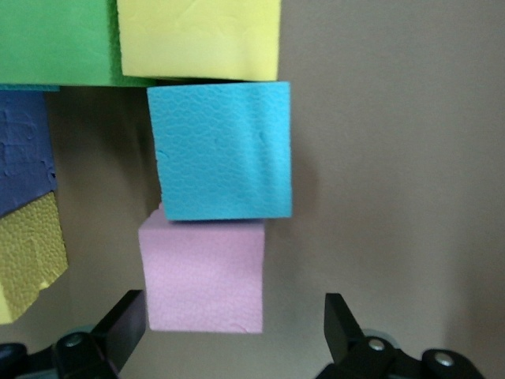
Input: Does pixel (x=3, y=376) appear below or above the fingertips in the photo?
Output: below
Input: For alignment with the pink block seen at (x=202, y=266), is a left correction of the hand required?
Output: yes
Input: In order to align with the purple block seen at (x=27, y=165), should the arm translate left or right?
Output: left
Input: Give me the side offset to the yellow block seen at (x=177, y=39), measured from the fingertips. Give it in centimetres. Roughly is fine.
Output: 2 left
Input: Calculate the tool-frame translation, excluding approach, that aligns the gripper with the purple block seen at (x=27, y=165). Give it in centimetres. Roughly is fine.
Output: 12 left / 8 up
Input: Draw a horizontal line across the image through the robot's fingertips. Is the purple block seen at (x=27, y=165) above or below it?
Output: above
